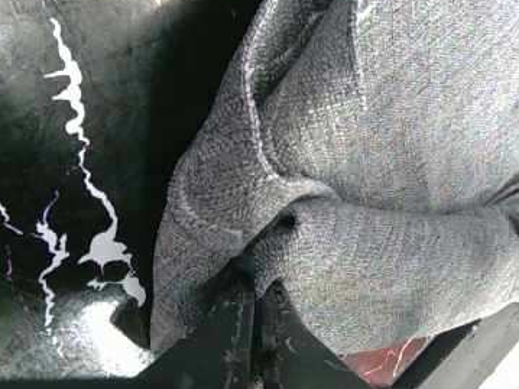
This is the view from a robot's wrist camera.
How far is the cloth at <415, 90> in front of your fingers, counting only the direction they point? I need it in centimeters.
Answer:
5.7 centimeters
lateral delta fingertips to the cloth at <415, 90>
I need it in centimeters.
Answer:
Right 4.6 centimeters
